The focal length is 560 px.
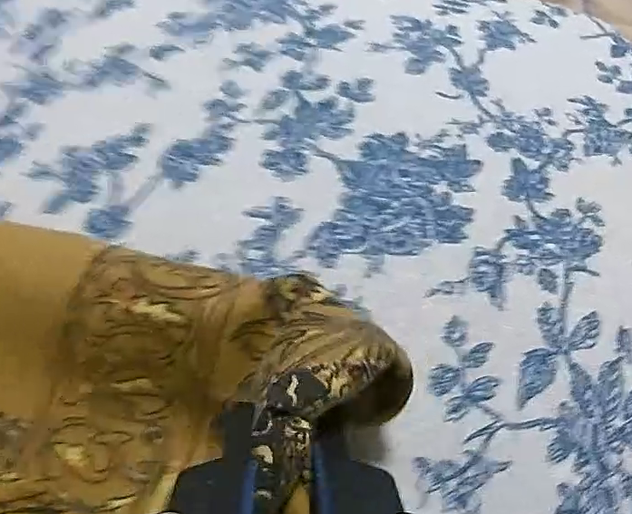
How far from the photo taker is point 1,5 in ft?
1.105

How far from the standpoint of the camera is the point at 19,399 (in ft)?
0.420

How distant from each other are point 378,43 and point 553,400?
0.186m

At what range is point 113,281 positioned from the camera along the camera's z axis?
138 millimetres

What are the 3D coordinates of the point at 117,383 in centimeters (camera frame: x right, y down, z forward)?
(-4.9, 3.1, 13.0)

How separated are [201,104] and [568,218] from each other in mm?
150

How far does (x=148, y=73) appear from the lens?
24.6cm

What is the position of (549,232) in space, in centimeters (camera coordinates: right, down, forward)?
(7.6, -0.8, 17.2)

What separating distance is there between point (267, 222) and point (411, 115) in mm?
78

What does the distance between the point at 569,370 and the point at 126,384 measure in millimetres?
116

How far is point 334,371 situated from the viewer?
0.341 feet

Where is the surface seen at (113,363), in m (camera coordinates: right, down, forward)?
(-0.050, 0.026, 0.131)

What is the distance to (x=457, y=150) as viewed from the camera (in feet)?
0.656

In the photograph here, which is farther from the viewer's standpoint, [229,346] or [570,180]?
[570,180]

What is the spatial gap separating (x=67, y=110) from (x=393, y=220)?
0.157 metres

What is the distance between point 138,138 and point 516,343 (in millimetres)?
160

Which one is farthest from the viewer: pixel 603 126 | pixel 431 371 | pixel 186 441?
pixel 603 126

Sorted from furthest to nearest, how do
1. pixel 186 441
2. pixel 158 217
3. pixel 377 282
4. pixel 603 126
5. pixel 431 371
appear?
pixel 603 126, pixel 158 217, pixel 377 282, pixel 431 371, pixel 186 441

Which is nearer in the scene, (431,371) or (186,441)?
(186,441)

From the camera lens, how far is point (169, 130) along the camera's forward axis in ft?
0.706

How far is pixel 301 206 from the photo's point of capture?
185 mm

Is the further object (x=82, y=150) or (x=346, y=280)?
(x=82, y=150)

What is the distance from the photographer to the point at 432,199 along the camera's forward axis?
0.184m
